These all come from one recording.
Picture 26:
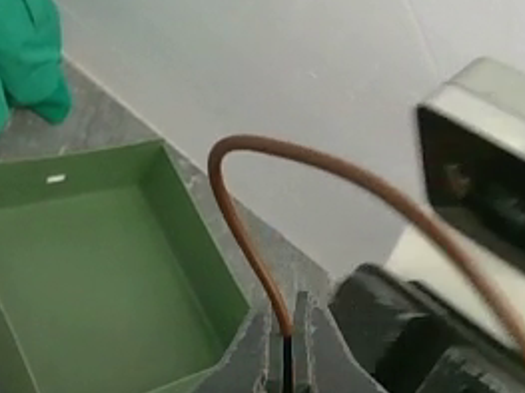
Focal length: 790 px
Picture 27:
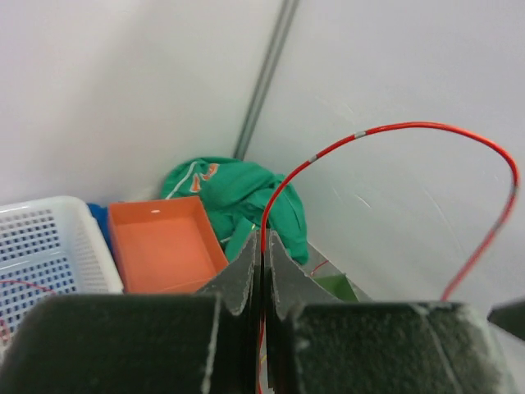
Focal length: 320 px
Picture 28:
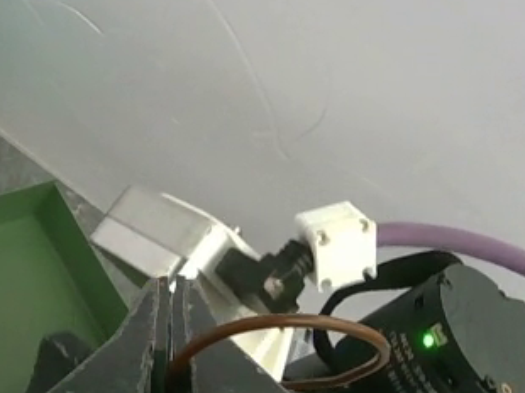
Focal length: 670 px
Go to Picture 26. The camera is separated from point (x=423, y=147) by 19.4 centimeters.
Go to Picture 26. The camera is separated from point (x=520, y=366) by 18.0 centimeters.
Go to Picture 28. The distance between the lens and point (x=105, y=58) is 69.7 centimeters.
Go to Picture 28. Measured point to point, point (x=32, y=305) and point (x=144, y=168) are 21.6 centimeters apart.
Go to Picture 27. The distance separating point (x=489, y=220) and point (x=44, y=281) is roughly 77.7 centimeters.
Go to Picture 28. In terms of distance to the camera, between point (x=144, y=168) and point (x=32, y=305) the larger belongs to point (x=144, y=168).
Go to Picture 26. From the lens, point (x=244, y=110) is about 74.9 centimeters away.
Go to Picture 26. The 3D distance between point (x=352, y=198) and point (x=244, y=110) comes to 13.2 centimeters.
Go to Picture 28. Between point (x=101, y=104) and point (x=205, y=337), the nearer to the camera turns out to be point (x=205, y=337).
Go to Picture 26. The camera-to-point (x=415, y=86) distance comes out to 65.9 centimeters.
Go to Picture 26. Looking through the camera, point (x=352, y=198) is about 74.2 centimeters away.
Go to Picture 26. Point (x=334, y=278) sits 80.0 centimeters from the camera.
